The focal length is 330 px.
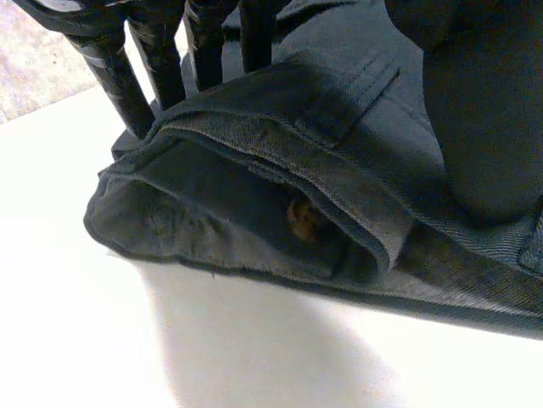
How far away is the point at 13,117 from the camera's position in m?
0.523

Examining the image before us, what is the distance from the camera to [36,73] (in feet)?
1.728

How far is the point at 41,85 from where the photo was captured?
1.756ft

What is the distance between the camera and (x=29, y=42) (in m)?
0.510

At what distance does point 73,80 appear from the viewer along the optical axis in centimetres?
56.3

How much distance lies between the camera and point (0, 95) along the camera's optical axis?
0.505 meters

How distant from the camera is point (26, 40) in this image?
50.7 centimetres

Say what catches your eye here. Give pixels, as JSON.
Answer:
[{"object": "garment", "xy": [280, 170]}]

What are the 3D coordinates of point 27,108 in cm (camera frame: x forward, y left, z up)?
(53.1, 39.4, 15.9)

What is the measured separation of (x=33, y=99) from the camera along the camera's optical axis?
1.750 ft
